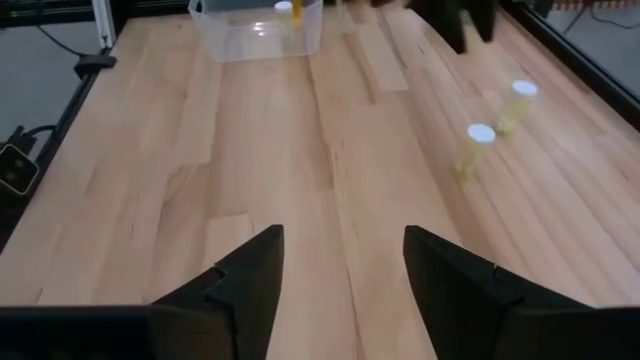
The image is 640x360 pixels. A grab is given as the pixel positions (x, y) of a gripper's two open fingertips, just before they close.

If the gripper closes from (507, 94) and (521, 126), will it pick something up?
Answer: Yes

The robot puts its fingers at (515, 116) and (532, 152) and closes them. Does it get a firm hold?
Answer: No

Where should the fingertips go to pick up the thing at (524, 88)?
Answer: [[493, 102], [533, 116]]

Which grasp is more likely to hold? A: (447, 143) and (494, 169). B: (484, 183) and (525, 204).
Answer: A

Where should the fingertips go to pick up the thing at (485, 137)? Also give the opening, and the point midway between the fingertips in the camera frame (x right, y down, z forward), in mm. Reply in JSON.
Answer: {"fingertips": [[450, 145], [493, 162]], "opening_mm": 46, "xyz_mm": [162, -30, 340]}

